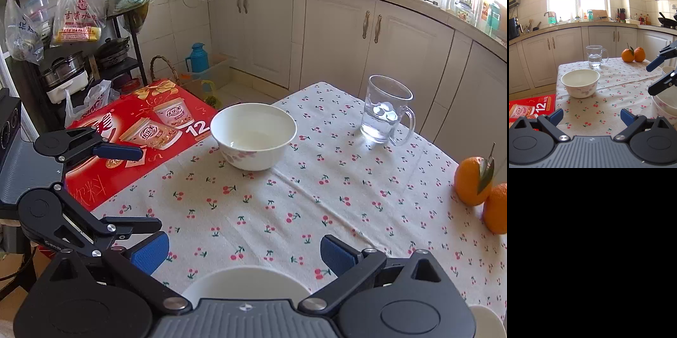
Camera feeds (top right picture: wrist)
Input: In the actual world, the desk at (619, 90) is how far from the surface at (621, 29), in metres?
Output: 1.165 m.
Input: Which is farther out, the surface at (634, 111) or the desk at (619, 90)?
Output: The desk at (619, 90).
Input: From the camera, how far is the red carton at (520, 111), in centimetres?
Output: 25.6 cm.
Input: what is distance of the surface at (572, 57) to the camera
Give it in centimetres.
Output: 114.9 cm.
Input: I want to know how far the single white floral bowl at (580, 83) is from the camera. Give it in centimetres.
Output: 31.1 cm.
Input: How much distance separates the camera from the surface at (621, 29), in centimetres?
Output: 111.5 cm.
